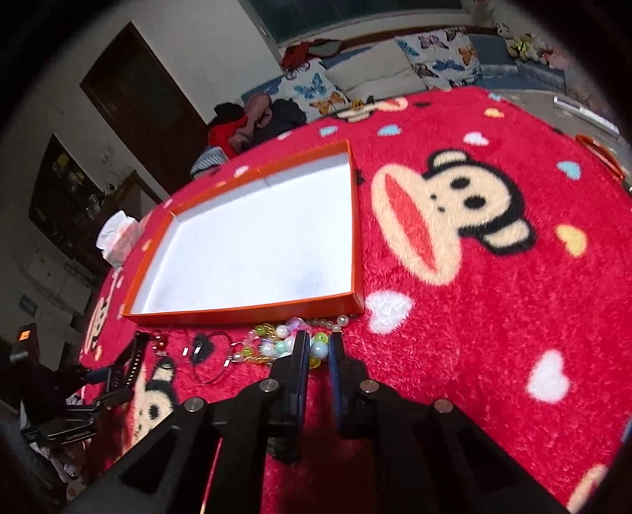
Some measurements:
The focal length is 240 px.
Depth to the surface at x=144, y=307, please. (Unit: millimeters)

277 mm

Less than 100 mm from the camera: is that where the surface at x=508, y=157 is? Write 1 for yes and 0 for no.

0

From where this photo was taken, how far away is the surface at x=370, y=453? (Unit: millimeters)

105 mm

Along the viewing direction, how far away is the surface at x=429, y=362? (Unit: millimeters)

123 mm

Is it the surface at x=199, y=213 or the surface at x=427, y=128 that's closer to the camera?

the surface at x=427, y=128

How far is the surface at x=370, y=453 located from the surface at x=217, y=359? (Unit: millimeters)

141 mm

How far back from the lens is the surface at x=217, y=359? (Unit: millimeters)

185 mm

I'm wondering how far the surface at x=427, y=128 is from the surface at x=199, y=213. (Unit: millimeters)

350 mm

